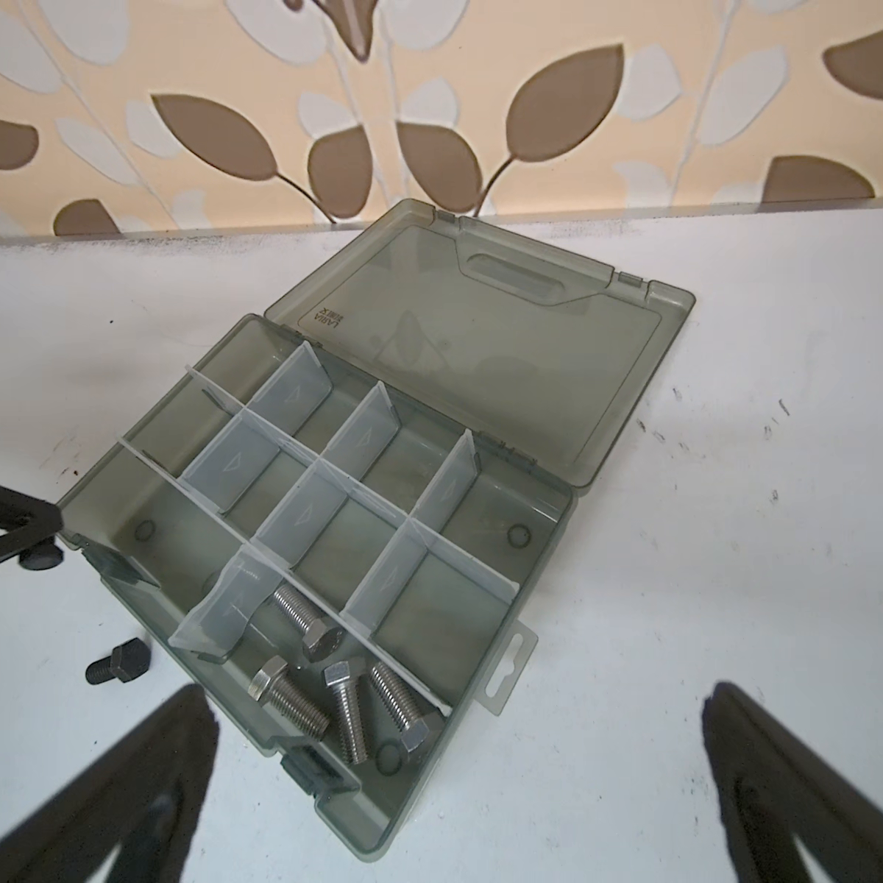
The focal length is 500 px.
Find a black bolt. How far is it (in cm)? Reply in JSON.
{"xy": [126, 664], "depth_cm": 30.6}
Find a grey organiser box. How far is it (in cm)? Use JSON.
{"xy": [371, 455], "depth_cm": 36.1}
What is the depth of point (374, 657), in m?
0.302
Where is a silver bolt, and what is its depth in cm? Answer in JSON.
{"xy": [341, 675], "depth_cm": 27.8}
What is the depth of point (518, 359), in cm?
39.8
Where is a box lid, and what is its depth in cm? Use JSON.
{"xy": [508, 329], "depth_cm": 41.5}
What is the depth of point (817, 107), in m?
0.409
